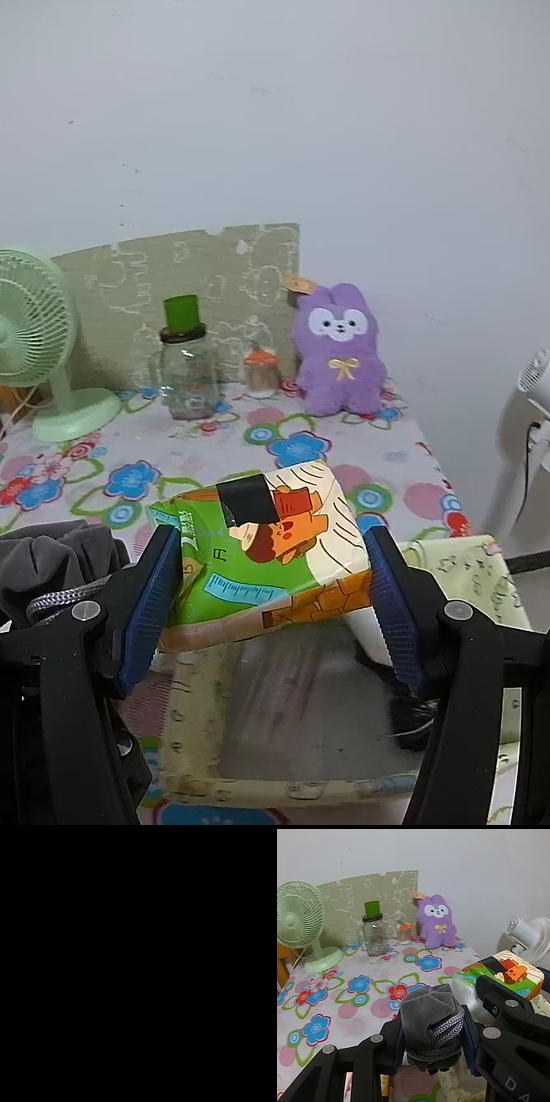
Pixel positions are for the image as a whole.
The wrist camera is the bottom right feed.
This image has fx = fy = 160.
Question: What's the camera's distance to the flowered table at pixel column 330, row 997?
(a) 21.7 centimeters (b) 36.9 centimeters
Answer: b

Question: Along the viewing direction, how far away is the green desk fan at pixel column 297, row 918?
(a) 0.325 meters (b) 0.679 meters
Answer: a

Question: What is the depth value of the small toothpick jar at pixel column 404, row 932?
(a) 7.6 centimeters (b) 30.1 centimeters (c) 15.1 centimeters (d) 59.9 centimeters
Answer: d

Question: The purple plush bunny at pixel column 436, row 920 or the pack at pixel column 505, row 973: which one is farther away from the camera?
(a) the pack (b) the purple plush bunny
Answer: b

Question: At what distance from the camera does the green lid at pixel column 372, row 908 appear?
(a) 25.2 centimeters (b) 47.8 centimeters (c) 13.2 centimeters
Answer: b

